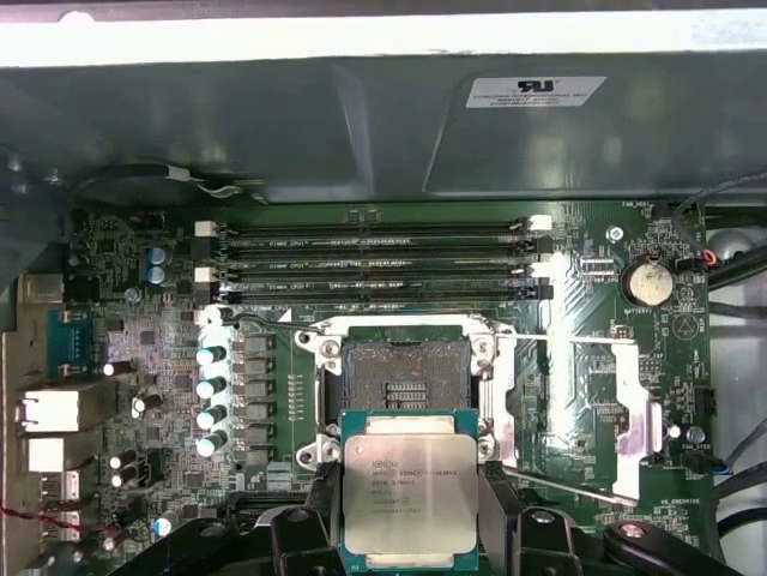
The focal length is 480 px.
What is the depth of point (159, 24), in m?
0.075
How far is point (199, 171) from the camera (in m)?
0.183
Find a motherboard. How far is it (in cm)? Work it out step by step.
Location: (233, 327)
Opposite edges: (79, 392), (708, 374)
Size in the image = sqrt((708 - 79)^2 + (392 - 374)^2) = 629 px
Physical size: about 28.2 cm
Distance = focal length * physical size / size in the image = 480 * 28.2 / 629 = 21.5 cm
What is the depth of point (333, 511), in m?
0.131
